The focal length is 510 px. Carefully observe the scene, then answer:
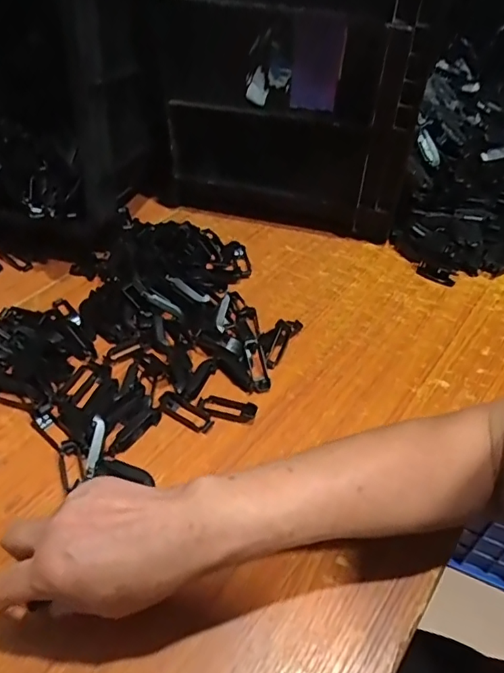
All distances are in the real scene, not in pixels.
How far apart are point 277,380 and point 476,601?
73.8 centimetres

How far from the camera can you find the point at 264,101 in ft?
1.957

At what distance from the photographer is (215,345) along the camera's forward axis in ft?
1.681

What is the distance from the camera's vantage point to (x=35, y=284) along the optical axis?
60.0 centimetres

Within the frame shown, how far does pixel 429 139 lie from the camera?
64.0 centimetres

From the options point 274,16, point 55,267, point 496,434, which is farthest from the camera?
point 55,267

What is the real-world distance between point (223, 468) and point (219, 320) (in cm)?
16.4

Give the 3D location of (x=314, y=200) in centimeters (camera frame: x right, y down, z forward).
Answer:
(8.0, -17.3, 64.3)

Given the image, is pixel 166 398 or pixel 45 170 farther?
pixel 45 170

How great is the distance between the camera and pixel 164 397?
18.70 inches

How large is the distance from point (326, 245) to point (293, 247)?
4.3 centimetres

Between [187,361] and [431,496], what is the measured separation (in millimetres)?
264

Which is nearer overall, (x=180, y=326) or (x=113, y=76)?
(x=180, y=326)

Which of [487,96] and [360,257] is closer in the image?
[360,257]

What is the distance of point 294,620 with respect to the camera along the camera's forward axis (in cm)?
35.3

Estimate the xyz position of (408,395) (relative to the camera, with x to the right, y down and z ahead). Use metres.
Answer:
(0.154, 0.058, 0.497)

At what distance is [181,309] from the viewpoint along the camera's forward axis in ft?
1.770

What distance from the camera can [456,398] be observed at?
49.1cm

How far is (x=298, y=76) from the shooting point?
566 millimetres

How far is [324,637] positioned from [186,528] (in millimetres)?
138

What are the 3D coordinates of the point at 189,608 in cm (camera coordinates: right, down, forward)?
(-4.3, 19.0, 35.3)

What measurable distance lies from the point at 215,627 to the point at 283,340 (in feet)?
0.906

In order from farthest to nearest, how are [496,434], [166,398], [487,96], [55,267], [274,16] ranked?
[487,96]
[55,267]
[274,16]
[166,398]
[496,434]
